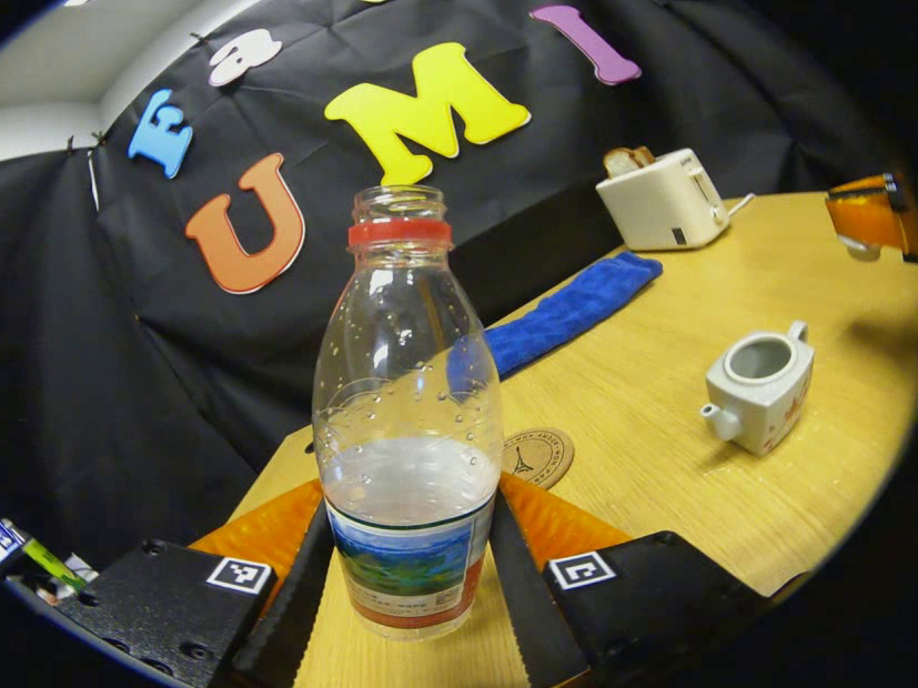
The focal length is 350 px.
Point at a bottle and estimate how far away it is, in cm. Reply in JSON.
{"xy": [410, 433], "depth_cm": 8.6}
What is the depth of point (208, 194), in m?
0.658
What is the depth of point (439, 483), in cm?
8.5
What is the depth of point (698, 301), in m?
0.293
